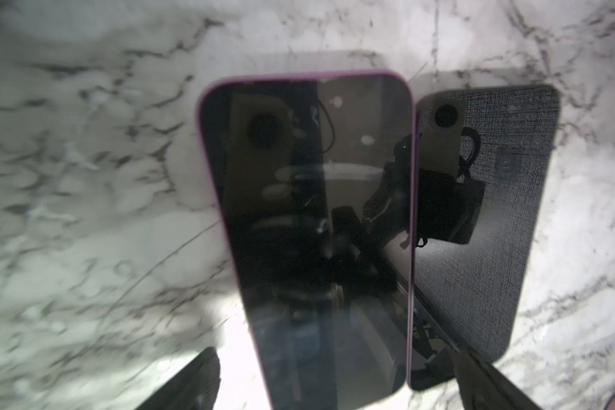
- lateral correction for the dark phone at (x=506, y=225): right
- the dark phone at (x=506, y=225) forward distance from tips along the gripper's pointing direction: 2 inches
- tool-frame planar TCP move to the purple-edged phone at (x=309, y=232): left: 0 inches, then up: 2 inches
